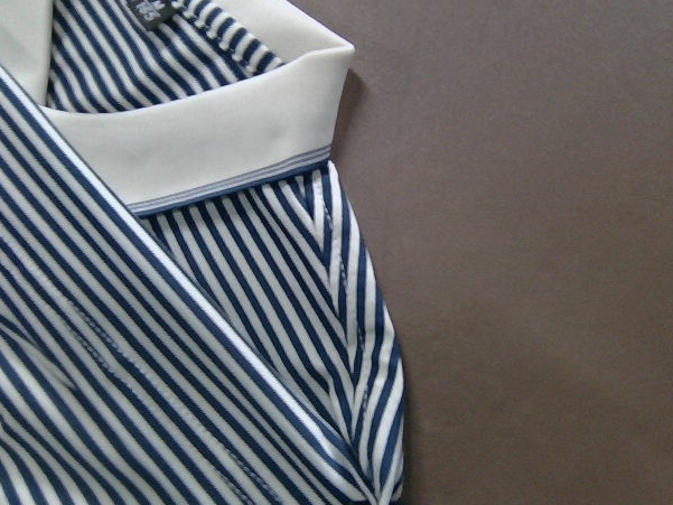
Note to self: check how much farther the spot at pixel <164, 207> is from the camera than the spot at pixel <670, 432>. (in inches) Use a full sentence. Relative to the camera, the spot at pixel <164, 207> is deeper than the spot at pixel <670, 432> by 1.3 in.
How far off is the spot at pixel <130, 186> from whoever took this picture in inches? Use a full sentence. The photo places the spot at pixel <130, 186> at a depth of 7.4 in.
Which is closer: the spot at pixel <175, 385>, the spot at pixel <50, 49>? Use a full sentence. The spot at pixel <175, 385> and the spot at pixel <50, 49> differ in depth, and the closer of them is the spot at pixel <175, 385>.
Compute the depth of the spot at pixel <273, 37> in camera coordinates. (in inches) Use a full sentence. Measured from the camera, the spot at pixel <273, 37> is 7.4 in away.
Give me the depth of the spot at pixel <432, 190>. (in inches) Use a full sentence. From where the picture was taken, the spot at pixel <432, 190> is about 6.9 in away.
Length of the straight line joining the spot at pixel <164, 207> and the spot at pixel <273, 37> in inches? Reply in plain English. Straight-line distance, the spot at pixel <164, 207> to the spot at pixel <273, 37>: 2.9 in.
